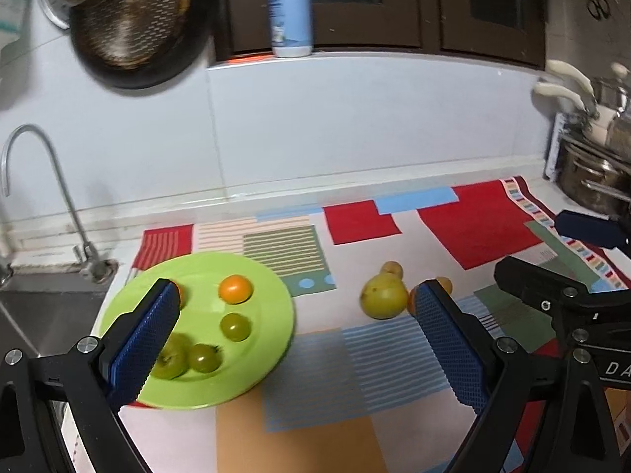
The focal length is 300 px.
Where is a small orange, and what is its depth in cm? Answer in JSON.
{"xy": [236, 288], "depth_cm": 31.7}
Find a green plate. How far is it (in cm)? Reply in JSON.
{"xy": [249, 359], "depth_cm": 24.9}
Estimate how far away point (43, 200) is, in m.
0.420
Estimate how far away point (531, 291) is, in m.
0.099
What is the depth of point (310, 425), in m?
0.197
